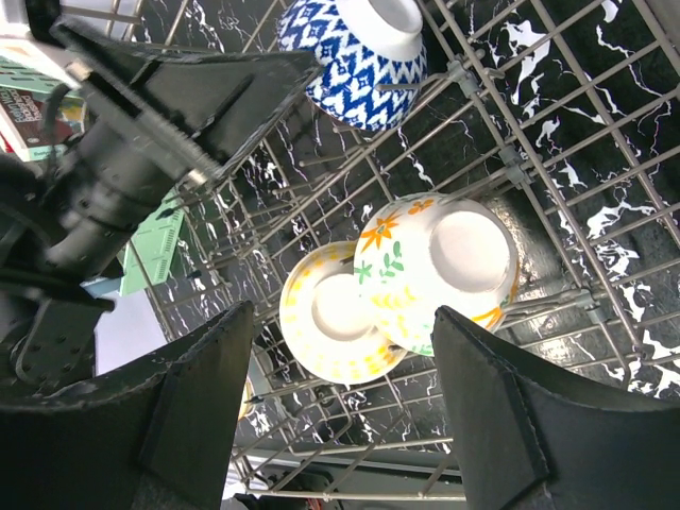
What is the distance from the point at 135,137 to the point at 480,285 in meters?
0.213

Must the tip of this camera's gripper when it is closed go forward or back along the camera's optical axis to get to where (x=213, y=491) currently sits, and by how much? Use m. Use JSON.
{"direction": "back", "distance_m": 0.043}

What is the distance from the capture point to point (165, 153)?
0.225 meters

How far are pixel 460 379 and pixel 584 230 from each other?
0.256m

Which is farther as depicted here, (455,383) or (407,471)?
(407,471)

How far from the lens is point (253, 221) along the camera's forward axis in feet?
1.884

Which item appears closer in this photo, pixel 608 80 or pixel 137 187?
pixel 137 187

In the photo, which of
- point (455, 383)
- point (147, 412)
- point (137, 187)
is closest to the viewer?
point (147, 412)

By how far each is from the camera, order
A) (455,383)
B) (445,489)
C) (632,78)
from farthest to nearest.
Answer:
(445,489), (632,78), (455,383)

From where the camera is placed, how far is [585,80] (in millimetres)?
285

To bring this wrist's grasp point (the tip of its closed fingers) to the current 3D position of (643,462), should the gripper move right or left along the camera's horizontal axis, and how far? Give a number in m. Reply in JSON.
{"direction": "right", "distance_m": 0.038}

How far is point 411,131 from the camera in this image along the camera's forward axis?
1.252ft

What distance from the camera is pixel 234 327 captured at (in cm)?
12.5

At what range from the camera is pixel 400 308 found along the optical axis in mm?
265

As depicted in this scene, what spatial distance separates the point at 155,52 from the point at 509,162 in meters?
0.240

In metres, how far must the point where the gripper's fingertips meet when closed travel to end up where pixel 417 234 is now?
0.123

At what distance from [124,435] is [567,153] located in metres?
0.331

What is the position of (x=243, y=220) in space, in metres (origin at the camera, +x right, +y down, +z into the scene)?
(-0.141, -0.055, 0.587)

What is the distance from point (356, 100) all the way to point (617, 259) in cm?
22.4

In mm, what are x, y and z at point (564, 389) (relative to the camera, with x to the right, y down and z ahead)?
(40, 23, 74)

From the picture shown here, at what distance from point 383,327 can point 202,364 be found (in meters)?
0.195

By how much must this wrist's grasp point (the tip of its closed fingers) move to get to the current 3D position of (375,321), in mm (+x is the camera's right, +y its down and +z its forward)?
(23, 23, 137)

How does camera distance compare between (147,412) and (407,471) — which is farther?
(407,471)

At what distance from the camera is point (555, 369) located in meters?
0.089

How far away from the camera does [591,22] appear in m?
0.275

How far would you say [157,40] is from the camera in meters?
0.594

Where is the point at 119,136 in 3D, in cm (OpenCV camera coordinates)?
(-12.7, -6.9, 23.3)
